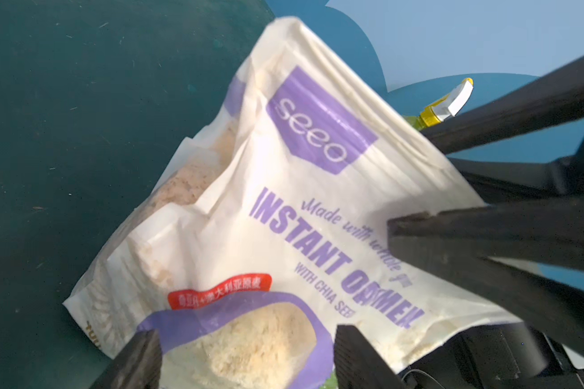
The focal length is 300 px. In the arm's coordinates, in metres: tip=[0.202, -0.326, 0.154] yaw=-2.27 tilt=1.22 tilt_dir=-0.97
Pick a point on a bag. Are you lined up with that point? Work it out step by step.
Bag: at (289, 219)
Going straight down, the gripper lands at: (213, 339)
Error right in the picture ≈ 0.008 m
Error up in the picture ≈ 0.031 m
Picture right, in the arm's axes = (cos(yaw), sin(yaw)) = (cos(-2.27), sin(-2.27)) = (-0.644, -0.765)
Picture up, in the arm's axes = (-sin(yaw), cos(yaw)) = (0.765, -0.644)
Move = error right × picture right + error up × picture up = 0.008 × (-0.644, -0.765) + 0.031 × (0.765, -0.644) = (0.019, -0.026) m
Target = tip + move = (0.202, -0.326) + (0.019, -0.026) = (0.221, -0.352) m
Length of the move = √(0.019² + (-0.026)²) = 0.032 m
Lined up (within 0.02 m)? 0.032 ≥ 0.02, so no
